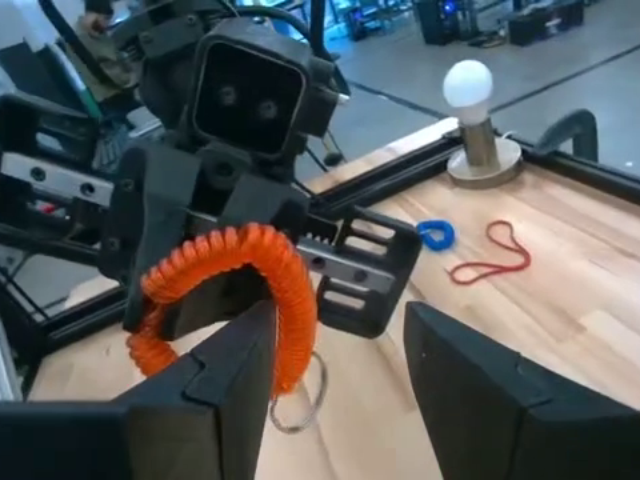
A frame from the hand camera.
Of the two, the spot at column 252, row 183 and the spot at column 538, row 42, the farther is the spot at column 538, row 42.
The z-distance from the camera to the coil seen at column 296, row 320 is 4.3 inches.
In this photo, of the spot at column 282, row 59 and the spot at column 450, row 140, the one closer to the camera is the spot at column 282, row 59.
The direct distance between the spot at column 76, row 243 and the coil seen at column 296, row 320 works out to 5.2 inches.
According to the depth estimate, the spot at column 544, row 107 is 105.8 inches from the camera.
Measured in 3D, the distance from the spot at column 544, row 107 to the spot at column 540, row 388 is 120.6 inches.
